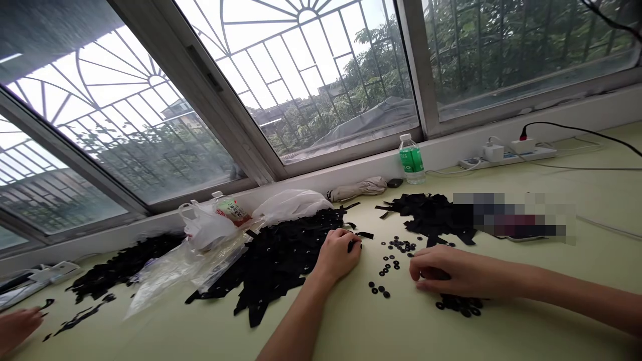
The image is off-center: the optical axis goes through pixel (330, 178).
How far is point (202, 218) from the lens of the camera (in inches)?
20.77

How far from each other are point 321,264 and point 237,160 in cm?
63.8

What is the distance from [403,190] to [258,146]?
61.9 cm

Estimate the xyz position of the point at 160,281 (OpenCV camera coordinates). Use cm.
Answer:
(-47.6, 38.2, 45.0)

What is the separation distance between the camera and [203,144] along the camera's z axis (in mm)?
7126

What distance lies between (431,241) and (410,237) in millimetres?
39

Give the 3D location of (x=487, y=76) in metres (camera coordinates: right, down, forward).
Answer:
(1.035, -0.897, 1.053)

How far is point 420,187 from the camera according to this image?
539mm

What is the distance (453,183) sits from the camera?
20.23 inches

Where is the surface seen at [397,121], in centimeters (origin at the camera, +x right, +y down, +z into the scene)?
(32.5, -36.7, 77.5)

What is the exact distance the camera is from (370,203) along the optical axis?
541 mm

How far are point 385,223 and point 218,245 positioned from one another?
0.523 metres

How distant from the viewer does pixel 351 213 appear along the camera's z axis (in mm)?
518

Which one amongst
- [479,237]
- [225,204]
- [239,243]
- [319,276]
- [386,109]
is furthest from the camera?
[386,109]

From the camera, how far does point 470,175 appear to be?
0.533 meters

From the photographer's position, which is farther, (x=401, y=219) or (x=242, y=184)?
(x=242, y=184)

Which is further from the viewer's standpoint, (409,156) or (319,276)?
(409,156)

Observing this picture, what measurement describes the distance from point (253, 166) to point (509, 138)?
3.043ft

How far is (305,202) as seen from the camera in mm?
594

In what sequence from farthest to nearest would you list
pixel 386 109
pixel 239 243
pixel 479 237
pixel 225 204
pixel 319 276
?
pixel 386 109 > pixel 225 204 > pixel 239 243 > pixel 479 237 > pixel 319 276

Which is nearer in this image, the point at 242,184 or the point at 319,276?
the point at 319,276

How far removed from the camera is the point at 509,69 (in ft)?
3.256

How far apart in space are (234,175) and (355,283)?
81.0 centimetres
